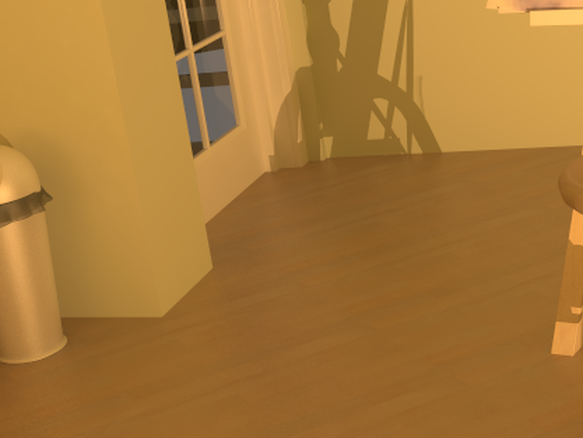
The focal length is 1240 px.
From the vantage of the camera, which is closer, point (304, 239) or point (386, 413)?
point (386, 413)

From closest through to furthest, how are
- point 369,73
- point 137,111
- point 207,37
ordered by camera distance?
1. point 137,111
2. point 207,37
3. point 369,73

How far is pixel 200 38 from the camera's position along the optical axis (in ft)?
13.1

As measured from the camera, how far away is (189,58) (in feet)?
12.8

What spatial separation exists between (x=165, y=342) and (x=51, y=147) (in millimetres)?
583

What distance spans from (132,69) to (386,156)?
1464mm

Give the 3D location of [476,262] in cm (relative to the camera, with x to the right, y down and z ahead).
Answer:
(49, 11, 328)

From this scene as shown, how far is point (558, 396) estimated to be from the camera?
8.23 feet

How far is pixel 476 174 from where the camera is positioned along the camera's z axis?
13.2 ft

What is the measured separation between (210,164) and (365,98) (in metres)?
0.68

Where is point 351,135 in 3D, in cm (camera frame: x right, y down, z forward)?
(21, -30, 441)

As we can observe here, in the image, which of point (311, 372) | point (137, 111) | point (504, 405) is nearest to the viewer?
point (504, 405)

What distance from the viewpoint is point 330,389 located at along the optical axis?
269cm

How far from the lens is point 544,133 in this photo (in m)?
4.18

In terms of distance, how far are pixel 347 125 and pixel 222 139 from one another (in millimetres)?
525

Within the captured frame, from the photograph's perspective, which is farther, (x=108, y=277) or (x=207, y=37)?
(x=207, y=37)

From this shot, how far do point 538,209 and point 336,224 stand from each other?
61cm

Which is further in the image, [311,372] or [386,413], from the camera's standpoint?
[311,372]

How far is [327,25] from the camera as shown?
14.1 feet

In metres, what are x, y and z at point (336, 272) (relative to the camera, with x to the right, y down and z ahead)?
(0.12, 0.14, 3.37)

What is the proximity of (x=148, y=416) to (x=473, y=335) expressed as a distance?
0.76 metres

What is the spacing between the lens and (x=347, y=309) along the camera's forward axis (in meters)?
3.10

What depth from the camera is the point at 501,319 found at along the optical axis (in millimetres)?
2906
